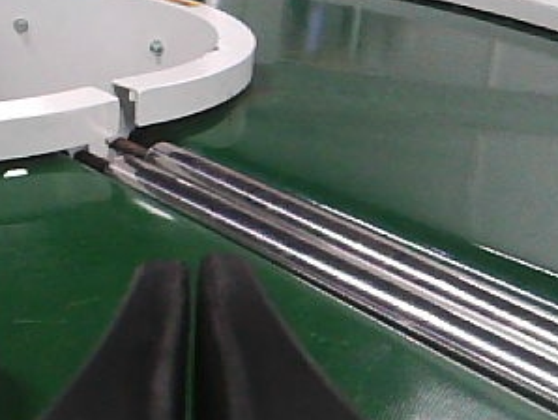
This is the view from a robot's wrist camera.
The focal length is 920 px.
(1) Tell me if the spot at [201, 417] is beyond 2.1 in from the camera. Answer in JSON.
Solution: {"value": true}
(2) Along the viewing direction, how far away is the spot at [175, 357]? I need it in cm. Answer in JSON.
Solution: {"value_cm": 9.4}
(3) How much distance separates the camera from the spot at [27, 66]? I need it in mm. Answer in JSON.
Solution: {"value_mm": 1168}
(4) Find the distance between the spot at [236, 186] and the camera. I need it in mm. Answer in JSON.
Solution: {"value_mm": 681}
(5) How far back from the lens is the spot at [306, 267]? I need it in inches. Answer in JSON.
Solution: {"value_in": 22.6}
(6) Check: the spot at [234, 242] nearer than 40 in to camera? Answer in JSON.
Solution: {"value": true}
